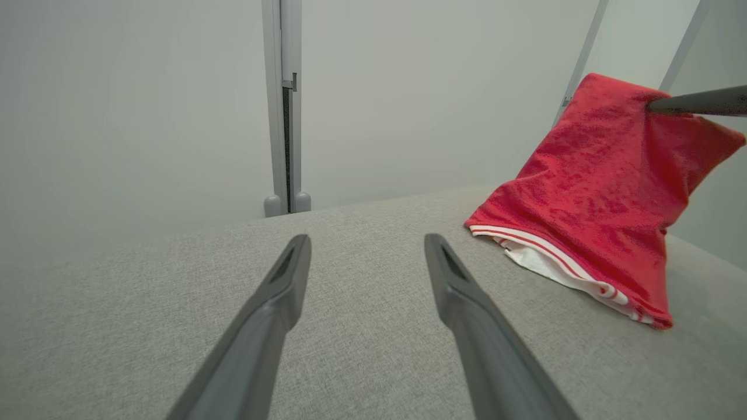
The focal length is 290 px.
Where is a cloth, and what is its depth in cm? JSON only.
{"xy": [582, 214], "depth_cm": 29.2}
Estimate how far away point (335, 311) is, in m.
0.216
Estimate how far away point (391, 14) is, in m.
0.595
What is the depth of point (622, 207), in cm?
28.0
